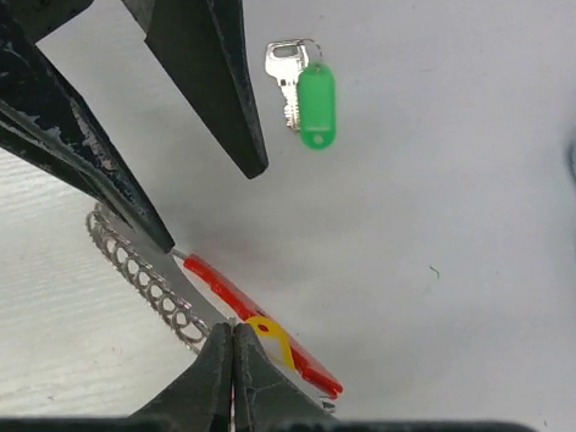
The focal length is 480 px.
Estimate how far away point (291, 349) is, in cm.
20.7
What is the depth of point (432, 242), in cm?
29.0
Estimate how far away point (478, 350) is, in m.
0.297
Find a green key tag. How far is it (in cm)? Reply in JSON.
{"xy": [315, 82], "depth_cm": 27.2}
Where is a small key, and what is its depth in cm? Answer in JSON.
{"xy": [284, 56], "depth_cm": 27.5}
